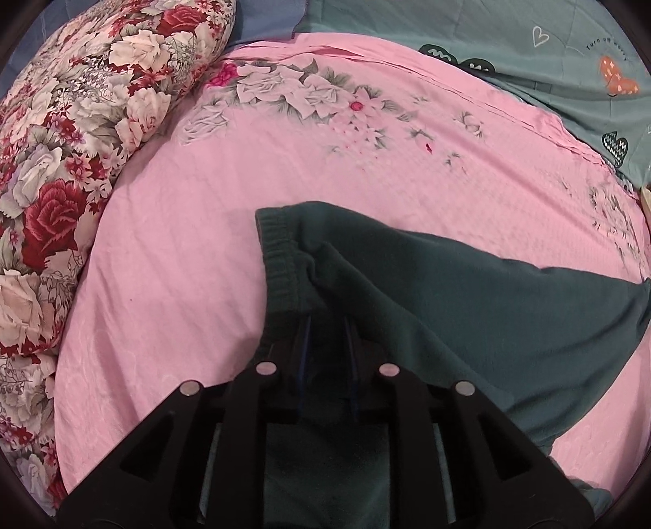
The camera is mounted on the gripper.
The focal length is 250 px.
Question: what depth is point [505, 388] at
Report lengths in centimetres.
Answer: 12 cm.

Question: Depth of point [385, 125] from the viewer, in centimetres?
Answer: 22 cm.

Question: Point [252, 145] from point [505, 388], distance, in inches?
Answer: 11 in.

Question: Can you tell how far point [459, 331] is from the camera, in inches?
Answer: 5 in.

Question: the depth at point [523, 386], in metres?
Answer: 0.12 m.

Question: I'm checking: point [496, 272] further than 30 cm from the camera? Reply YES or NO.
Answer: NO.

